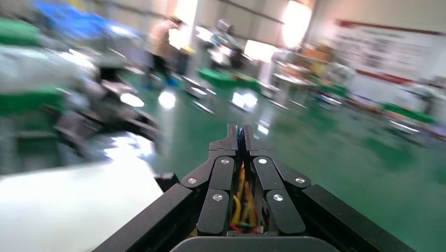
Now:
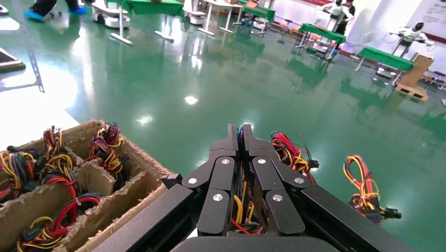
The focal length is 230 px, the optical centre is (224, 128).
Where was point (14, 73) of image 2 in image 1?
[123, 135]
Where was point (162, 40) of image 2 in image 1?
[239, 111]
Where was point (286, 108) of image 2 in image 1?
[366, 196]
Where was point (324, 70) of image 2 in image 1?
[411, 153]
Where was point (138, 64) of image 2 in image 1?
[215, 132]
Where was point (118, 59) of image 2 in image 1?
[198, 125]
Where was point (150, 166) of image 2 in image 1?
out of view
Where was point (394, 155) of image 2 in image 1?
out of view
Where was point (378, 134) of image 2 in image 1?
out of view
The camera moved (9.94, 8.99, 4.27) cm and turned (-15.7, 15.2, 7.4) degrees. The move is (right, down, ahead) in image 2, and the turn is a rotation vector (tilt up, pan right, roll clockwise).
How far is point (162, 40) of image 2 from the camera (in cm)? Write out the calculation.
Same point in image 1: (239, 111)
Lens distortion: small
Without the rotation = (239, 111) rotated by (15.7, -15.2, -7.4) degrees = (169, 46)
Parallax in x = 169 - 162 = 7 px, too small to triangulate
Depth ~ 422.7 cm
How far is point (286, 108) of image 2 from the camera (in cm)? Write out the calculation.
Same point in image 1: (366, 196)
Lens distortion: small
Without the rotation = (366, 196) rotated by (15.7, -15.2, -7.4) degrees = (292, 115)
Parallax in y = 115 - 108 = 7 px, too small to triangulate
Depth ~ 311.6 cm
